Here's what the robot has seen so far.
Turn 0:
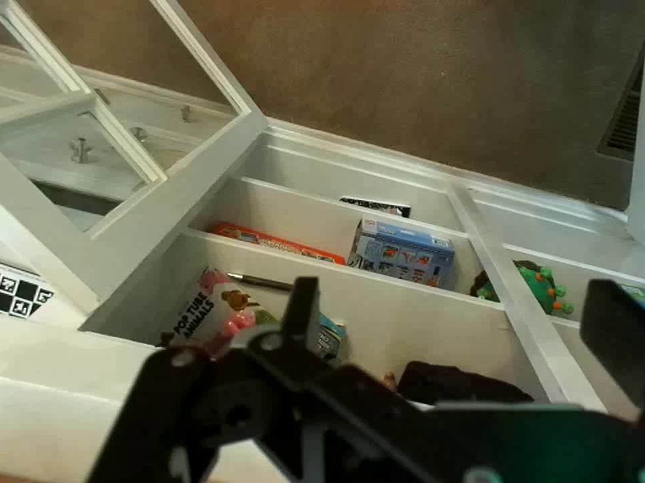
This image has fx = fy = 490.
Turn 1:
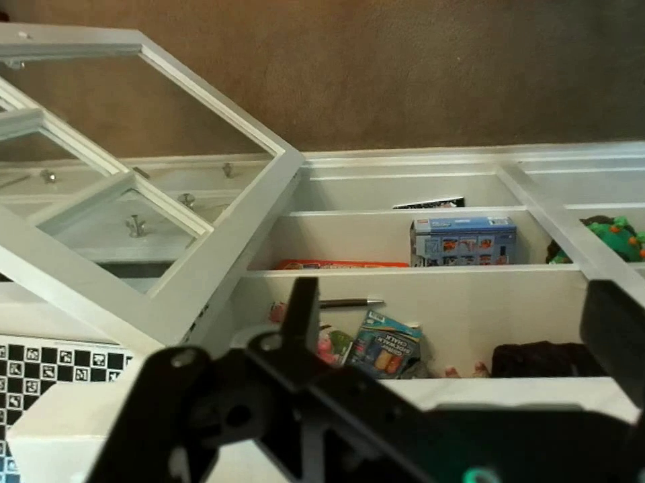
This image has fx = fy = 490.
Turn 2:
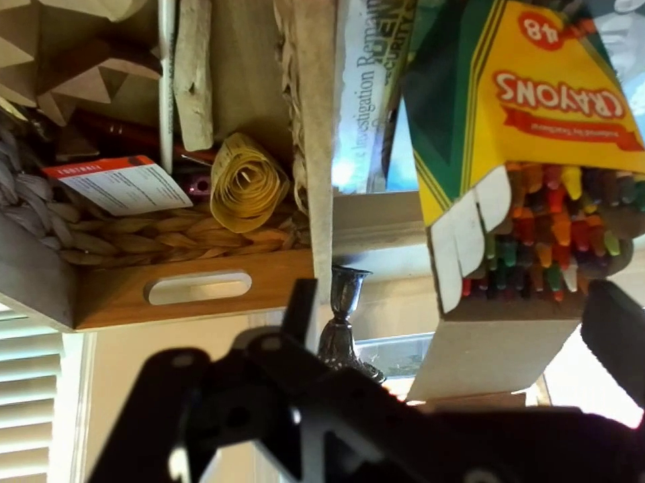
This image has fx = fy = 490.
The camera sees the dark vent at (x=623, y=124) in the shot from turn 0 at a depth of 48.4 inches.
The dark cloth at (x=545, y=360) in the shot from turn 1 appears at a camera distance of 27.3 inches.
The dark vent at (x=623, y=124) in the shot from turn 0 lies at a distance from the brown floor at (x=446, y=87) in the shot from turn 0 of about 18.5 inches.
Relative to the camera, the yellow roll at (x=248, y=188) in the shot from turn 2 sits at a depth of 14.1 inches.
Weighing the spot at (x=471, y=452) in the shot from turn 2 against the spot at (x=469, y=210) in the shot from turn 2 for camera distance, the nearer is the spot at (x=471, y=452) in the shot from turn 2.
